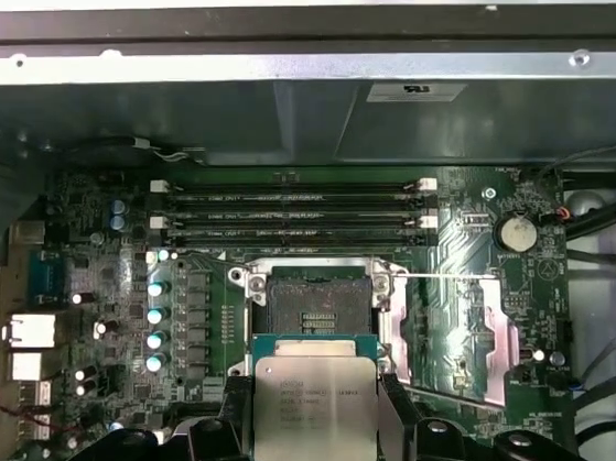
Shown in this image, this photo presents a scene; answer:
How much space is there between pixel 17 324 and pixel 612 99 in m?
0.28

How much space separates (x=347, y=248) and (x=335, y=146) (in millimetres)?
63

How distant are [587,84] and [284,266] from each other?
172mm

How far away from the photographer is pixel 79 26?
104mm

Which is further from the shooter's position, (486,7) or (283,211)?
(283,211)

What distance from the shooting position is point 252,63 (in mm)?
106

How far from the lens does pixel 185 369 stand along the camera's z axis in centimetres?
24.7

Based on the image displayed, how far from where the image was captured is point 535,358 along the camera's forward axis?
0.24m

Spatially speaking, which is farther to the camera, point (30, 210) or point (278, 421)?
point (30, 210)

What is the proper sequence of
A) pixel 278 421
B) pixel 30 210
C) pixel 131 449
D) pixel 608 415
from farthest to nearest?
pixel 608 415 > pixel 30 210 > pixel 278 421 > pixel 131 449

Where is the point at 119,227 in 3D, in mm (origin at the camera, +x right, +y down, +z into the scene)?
(-107, -2, 243)

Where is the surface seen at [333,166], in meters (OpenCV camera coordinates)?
(0.014, -0.037, 0.253)

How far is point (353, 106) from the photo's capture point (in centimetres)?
16.0

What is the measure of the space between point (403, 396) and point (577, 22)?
11.2 centimetres

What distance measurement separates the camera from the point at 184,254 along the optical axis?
0.822 feet

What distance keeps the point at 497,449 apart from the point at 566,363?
179 millimetres

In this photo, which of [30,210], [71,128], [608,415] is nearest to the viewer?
[71,128]

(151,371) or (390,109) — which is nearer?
(390,109)

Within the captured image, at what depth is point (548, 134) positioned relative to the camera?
0.655ft

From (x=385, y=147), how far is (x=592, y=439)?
0.21 metres

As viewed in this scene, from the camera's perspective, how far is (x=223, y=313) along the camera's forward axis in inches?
9.82

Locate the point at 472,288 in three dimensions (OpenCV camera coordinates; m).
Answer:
(0.094, 0.033, 0.254)

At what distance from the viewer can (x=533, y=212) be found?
25.8 centimetres
